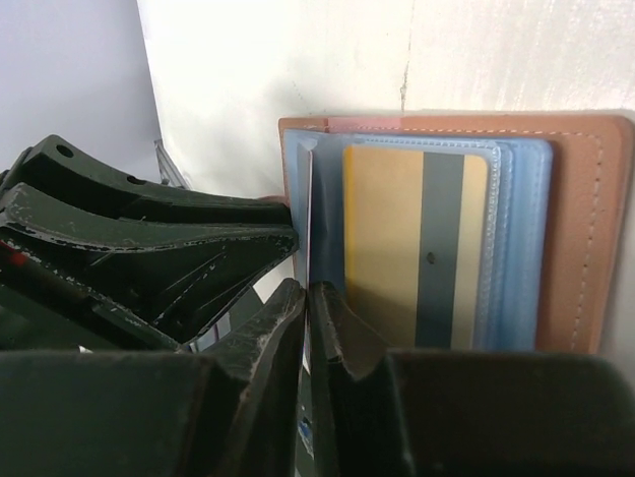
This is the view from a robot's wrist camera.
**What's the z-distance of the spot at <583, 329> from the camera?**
3.5 in

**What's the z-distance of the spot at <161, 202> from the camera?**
7.5 in

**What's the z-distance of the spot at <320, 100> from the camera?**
6.5 in

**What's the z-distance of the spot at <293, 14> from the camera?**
6.6 in

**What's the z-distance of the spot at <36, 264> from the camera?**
5.9 in

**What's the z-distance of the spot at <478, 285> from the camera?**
4.2 in

